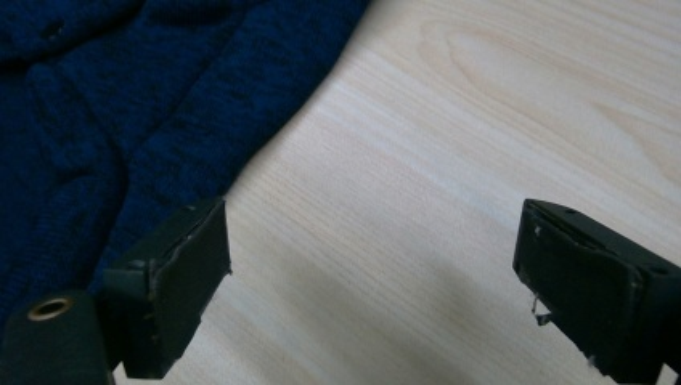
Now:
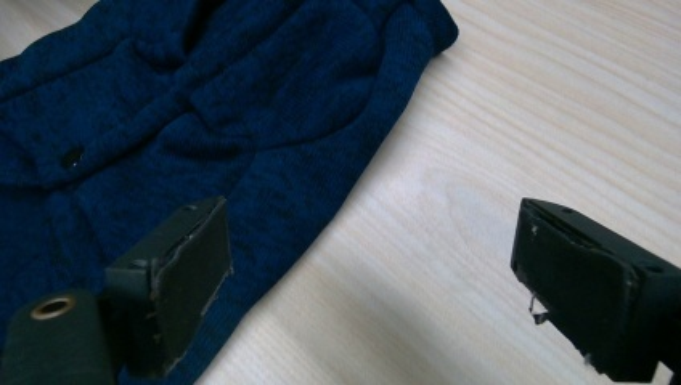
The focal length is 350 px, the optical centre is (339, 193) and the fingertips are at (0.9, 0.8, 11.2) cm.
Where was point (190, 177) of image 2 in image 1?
[179, 41]
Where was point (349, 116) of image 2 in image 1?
out of view
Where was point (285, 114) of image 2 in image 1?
out of view
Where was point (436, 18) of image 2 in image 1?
out of view
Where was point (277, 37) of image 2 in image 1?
out of view
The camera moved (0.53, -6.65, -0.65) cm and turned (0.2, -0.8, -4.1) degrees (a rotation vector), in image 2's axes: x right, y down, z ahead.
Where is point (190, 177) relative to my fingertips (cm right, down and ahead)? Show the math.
Match in image 1: (179, 41)
Lens distortion: small
Without the rotation = (179, 41) rotated by (-0.2, 0.8, 4.1) degrees = (196, 33)
Parallax in y = 33 − 177 = -144 px
Pixels from centre = 33 − 193 = -160 px
Depth = (focal length × move down − pixels from centre × move ahead) ÷ parallax = (350 × (-6.65) − (-160) × (-0.65)) ÷ (-144) = (-2327.5 − 104) ÷ (-144) = -2431.5 ÷ (-144) = 16.9 cm
Right of the camera = (x − centre x) × depth ÷ focal length = (190 − 339) × 16.9 ÷ 350 = -7.2 cm
Down from the camera = (y − centre y) × depth ÷ focal length = (177 − 193) × 16.9 ÷ 350 = -0.8 cm
From the fingertips = (right, down, depth) − fingertips = (-7.2, -0.8, 16.9) − (0.9, 0.8, 11.2) = (-8.1, -1.6, 5.7) cm
Is that point where the fingertips would close? no
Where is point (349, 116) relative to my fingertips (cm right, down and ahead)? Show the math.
Match in image 1: out of view, so can't triangulate
Depth ≈ 16.2 cm
Right of the camera = (x − centre x) × depth ÷ focal length = (349 − 339) × 16.2 ÷ 350 = 0.5 cm
Down from the camera = (y − centre y) × depth ÷ focal length = (116 − 193) × 16.2 ÷ 350 = -3.6 cm
From the fingertips = (right, down, depth) − fingertips = (0.5, -3.6, 16.2) − (0.9, 0.8, 11.2) = (-0.4, -4.4, 5.0) cm
Is that point where the fingertips would close? no
